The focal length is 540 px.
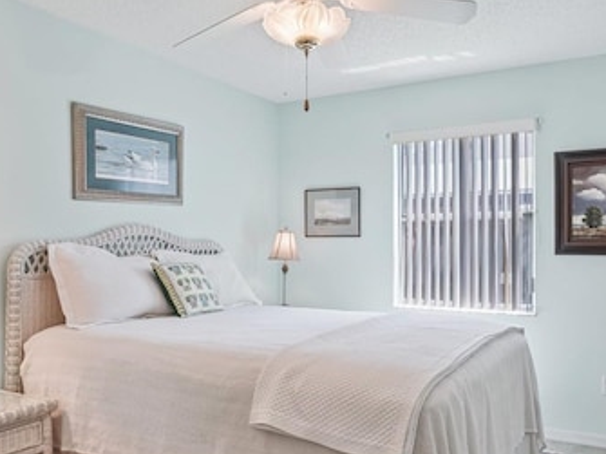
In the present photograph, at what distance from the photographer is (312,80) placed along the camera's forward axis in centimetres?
420

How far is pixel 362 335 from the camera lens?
7.89 feet

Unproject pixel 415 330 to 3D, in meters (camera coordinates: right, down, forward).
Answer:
(0.53, 0.49, 2.52)

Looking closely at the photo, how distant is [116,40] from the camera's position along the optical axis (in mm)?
3494

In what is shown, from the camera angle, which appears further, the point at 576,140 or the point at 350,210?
the point at 350,210

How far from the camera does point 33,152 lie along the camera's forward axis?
9.98 feet

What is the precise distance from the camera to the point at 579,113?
3.51 meters

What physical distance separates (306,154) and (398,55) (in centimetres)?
143

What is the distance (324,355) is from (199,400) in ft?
1.77

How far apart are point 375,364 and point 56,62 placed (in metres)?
2.47

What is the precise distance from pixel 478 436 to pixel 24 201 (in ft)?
8.25

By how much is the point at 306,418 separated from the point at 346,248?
2768mm

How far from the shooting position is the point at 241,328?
9.06 feet

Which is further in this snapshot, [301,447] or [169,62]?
[169,62]

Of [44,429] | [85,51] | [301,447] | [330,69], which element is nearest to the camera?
[301,447]

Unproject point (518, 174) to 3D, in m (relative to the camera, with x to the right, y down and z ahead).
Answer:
(1.54, -0.37, 3.76)

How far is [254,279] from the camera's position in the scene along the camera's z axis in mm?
4598

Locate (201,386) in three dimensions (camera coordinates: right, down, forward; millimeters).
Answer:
(-388, 625, 2158)

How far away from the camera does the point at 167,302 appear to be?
127 inches

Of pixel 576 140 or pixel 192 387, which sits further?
pixel 576 140

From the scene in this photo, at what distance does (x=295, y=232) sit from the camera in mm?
4782

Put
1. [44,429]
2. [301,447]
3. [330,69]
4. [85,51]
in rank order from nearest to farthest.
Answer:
[301,447]
[44,429]
[85,51]
[330,69]

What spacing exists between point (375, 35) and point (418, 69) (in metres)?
0.75
